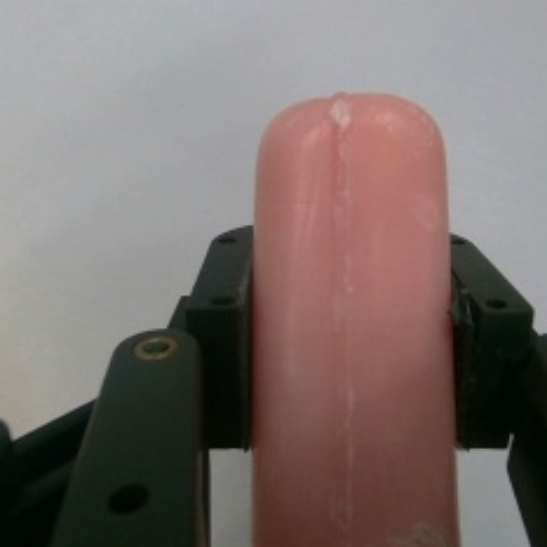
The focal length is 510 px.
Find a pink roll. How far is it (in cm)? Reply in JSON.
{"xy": [355, 482], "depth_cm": 7.3}
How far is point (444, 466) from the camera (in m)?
0.075
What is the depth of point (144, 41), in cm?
21.2
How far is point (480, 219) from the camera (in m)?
0.197
